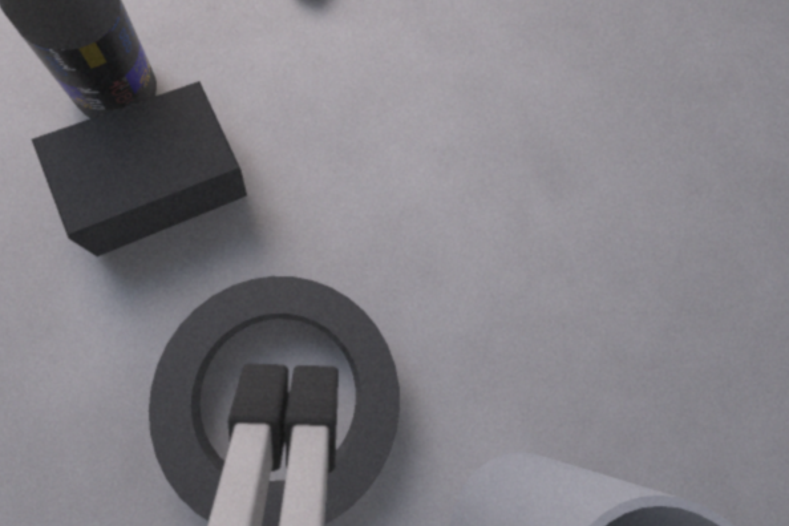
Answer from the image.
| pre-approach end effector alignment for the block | left 86 mm, then up 3 mm |
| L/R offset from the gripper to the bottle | left 102 mm |
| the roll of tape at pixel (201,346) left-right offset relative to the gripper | left 56 mm |
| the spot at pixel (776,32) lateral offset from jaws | right 307 mm |
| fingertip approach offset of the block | 138 mm |
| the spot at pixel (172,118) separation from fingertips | 175 mm |
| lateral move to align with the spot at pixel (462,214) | right 75 mm |
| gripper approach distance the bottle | 134 mm |
